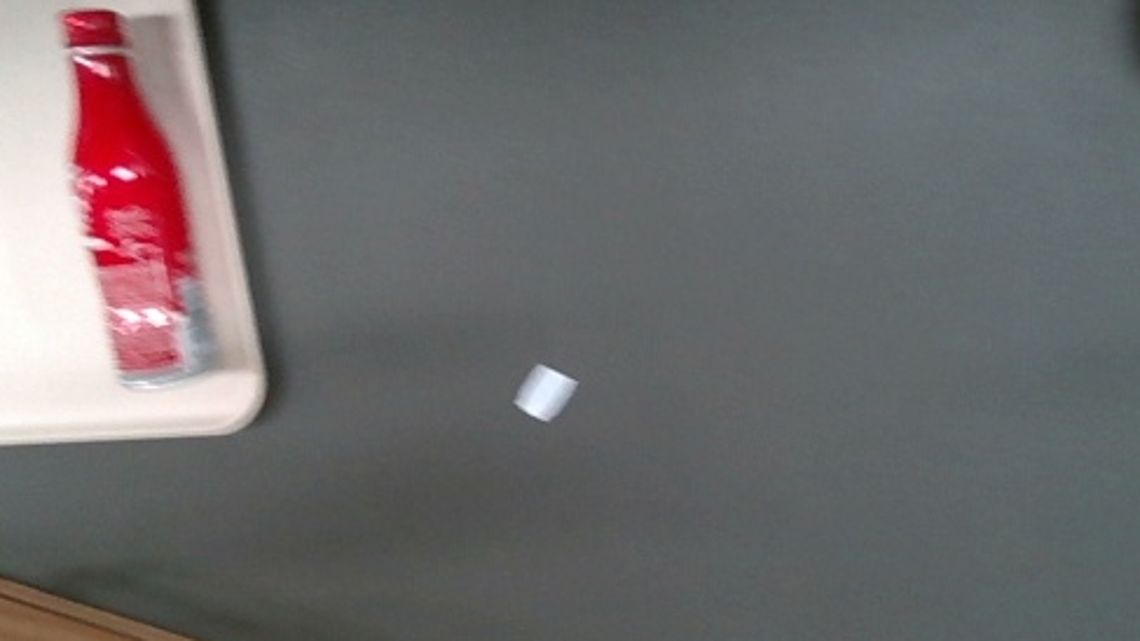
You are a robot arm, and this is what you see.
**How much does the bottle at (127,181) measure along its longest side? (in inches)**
I'd guess 7.6 in.

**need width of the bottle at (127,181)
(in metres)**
Roughly 0.049 m.

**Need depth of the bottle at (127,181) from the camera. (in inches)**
Its depth is about 17.9 in.

